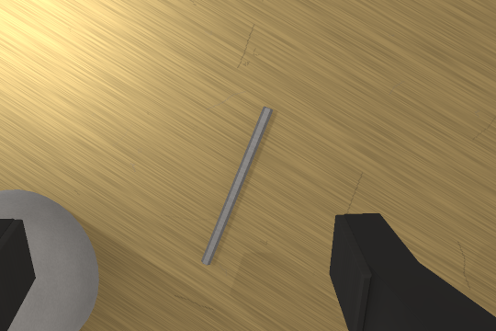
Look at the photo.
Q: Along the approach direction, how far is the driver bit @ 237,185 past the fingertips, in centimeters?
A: Something like 5.8 cm.
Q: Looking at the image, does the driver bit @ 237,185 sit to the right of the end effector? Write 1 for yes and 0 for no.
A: 1
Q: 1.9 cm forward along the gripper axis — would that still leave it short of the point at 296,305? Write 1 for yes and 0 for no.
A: 1
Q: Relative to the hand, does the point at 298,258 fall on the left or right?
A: Should be right.
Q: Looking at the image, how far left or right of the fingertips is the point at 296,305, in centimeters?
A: 3.9 cm to the right to line up with the point at 296,305.
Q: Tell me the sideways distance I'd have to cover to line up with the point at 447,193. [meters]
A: I'd say 0.091 m to the right.
